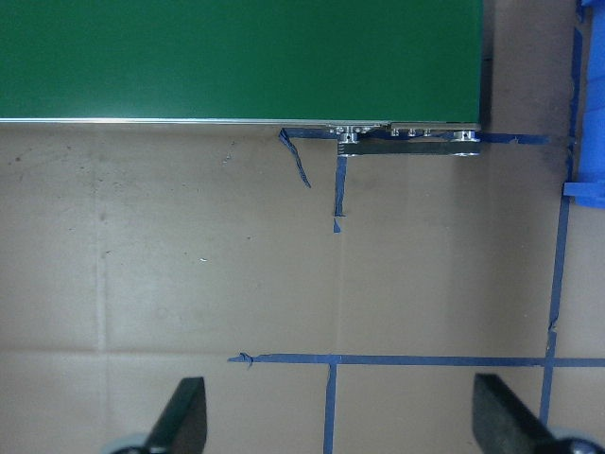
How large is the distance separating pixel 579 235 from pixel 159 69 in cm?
45.4

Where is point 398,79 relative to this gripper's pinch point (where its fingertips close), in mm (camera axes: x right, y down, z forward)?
(70, -185, 221)

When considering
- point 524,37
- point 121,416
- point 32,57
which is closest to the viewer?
point 32,57

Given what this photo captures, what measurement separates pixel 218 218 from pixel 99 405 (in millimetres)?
246

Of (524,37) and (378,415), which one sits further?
(378,415)

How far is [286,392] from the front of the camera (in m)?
0.483

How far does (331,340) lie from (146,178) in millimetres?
260

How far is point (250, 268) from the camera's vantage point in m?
0.467

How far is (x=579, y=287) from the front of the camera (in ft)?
1.566

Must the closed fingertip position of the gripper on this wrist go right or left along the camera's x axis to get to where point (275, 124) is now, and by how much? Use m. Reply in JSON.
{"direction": "left", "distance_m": 0.037}

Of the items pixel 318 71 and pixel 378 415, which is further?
pixel 378 415

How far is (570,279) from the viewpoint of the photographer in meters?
0.476

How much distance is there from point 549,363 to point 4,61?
61.7cm

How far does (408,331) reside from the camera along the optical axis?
478mm

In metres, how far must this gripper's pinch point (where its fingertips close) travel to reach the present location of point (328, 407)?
0.355

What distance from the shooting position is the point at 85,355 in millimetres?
474

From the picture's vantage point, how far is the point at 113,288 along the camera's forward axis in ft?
1.530

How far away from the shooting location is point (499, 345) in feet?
1.583

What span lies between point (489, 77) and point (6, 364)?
1.953ft

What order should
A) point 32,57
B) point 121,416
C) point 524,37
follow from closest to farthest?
point 32,57 < point 524,37 < point 121,416

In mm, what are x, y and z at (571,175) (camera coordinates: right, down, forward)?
(282, -55, 464)

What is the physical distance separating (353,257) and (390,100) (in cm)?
16.8

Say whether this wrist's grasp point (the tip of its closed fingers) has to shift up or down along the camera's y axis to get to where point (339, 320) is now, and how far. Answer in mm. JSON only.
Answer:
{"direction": "down", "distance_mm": 43}

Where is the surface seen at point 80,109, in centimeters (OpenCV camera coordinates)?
(-19.2, -10.1, 37.7)

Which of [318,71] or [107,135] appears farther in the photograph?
[107,135]

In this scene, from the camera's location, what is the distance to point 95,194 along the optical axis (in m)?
0.455

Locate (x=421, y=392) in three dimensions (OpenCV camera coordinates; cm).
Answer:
(12.9, 18.2, 48.6)
